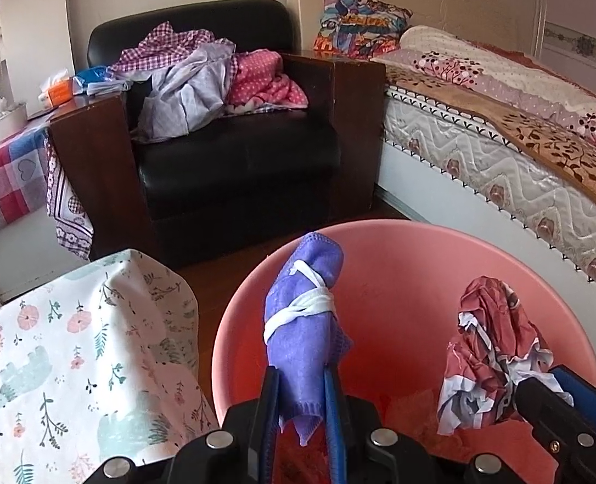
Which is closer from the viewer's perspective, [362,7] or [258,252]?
[258,252]

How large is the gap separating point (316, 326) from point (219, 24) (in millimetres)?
1320

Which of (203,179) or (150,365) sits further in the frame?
(203,179)

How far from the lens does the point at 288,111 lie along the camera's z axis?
1005 mm

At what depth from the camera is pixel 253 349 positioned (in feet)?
0.581

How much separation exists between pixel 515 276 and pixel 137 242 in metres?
0.844

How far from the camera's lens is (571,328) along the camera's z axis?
158 mm

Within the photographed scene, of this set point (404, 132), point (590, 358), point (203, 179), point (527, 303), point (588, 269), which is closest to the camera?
point (590, 358)

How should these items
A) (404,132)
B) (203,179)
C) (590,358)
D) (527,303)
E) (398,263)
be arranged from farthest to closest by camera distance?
1. (404,132)
2. (203,179)
3. (398,263)
4. (527,303)
5. (590,358)

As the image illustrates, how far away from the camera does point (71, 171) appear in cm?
65.4

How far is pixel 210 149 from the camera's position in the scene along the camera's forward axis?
0.823 m

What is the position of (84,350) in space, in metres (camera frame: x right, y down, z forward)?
(-0.150, 0.070, 0.193)

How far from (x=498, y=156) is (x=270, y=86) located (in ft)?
2.278

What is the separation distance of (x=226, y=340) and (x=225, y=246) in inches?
32.79

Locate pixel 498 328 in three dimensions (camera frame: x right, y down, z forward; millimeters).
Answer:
(94, 38, 135)

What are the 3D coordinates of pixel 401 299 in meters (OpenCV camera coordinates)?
(0.084, 0.045, 0.263)

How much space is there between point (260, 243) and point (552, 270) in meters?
0.820

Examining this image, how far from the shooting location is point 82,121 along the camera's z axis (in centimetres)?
61.7

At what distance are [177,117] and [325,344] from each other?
842 mm

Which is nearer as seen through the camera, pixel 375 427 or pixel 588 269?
pixel 375 427

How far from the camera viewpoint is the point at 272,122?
0.935 meters

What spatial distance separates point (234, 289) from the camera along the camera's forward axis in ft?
2.961

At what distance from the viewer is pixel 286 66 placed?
3.440 ft
